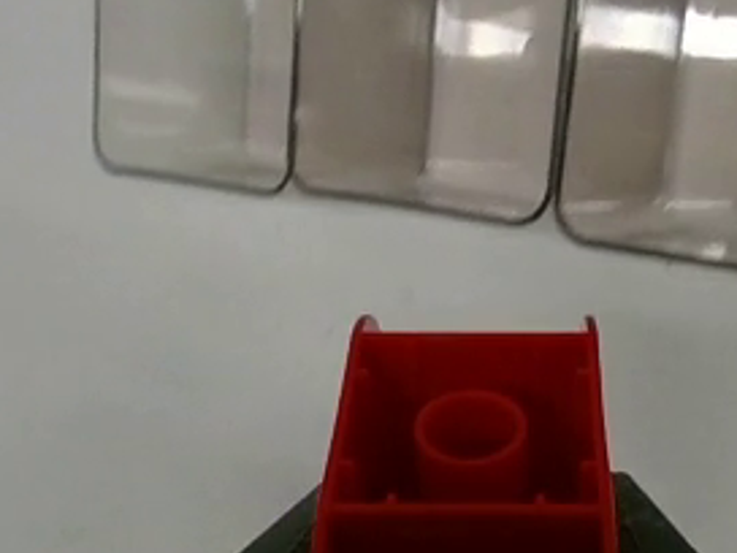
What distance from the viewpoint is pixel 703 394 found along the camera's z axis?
0.279 m

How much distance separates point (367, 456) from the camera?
0.426ft

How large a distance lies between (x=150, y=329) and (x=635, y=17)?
0.219 m

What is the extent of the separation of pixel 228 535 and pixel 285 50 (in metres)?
0.174

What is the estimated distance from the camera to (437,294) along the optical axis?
0.331 m

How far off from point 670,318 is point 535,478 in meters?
0.166

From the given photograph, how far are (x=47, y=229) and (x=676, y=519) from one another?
0.276m

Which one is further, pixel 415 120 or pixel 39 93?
pixel 39 93

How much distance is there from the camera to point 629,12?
0.283 metres

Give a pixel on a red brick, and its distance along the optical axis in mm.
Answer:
[470, 543], 111 mm

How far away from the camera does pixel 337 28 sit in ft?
1.132

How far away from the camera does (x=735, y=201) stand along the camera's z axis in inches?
10.58

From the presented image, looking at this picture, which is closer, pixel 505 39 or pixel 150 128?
pixel 505 39

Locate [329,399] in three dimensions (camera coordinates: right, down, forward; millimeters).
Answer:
(-12, 42, 362)

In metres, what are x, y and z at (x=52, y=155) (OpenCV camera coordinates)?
(-0.120, -0.046, 0.438)

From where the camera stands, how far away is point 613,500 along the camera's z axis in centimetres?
12.1

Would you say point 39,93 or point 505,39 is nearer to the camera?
point 505,39

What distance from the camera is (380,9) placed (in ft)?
1.096
